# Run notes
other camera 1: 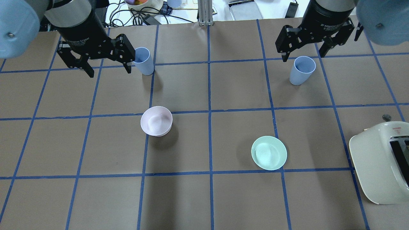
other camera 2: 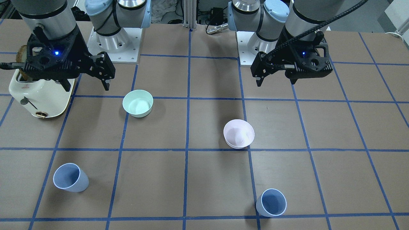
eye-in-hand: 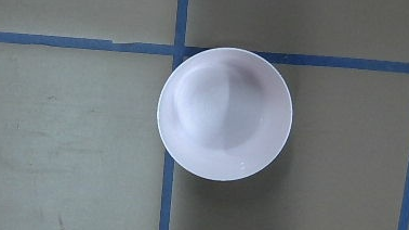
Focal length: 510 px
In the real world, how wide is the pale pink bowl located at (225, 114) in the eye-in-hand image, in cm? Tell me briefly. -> 11.8 centimeters
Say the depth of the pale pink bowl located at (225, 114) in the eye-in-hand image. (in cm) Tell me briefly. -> Roughly 48.0 centimeters from the viewpoint.
